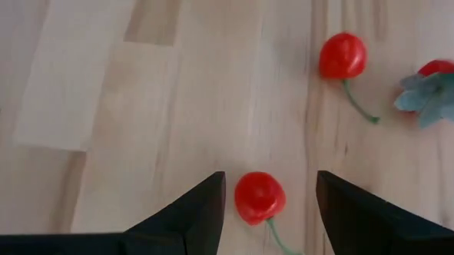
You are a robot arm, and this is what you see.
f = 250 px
The alignment correction needed for the red cherry located at column 258, row 197 in the gripper frame is 1 centimeter to the left and 1 centimeter down.
